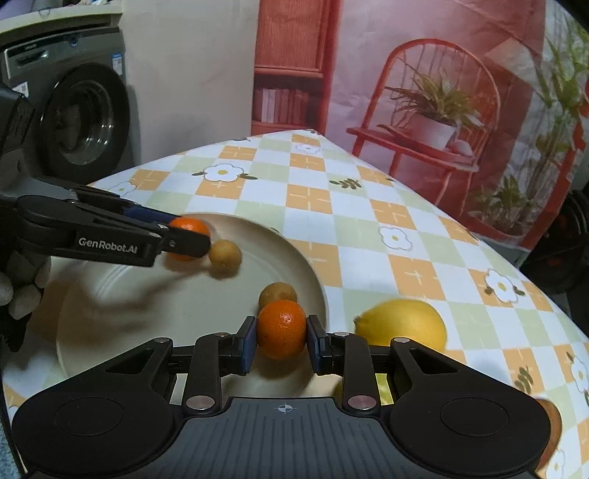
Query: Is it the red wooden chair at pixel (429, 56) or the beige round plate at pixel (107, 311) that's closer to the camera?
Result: beige round plate
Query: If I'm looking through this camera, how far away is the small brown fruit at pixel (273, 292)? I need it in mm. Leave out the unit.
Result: 184
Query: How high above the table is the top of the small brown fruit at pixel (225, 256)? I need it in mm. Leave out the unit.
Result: 31
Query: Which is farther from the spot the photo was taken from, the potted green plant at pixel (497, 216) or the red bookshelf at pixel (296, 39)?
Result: potted green plant
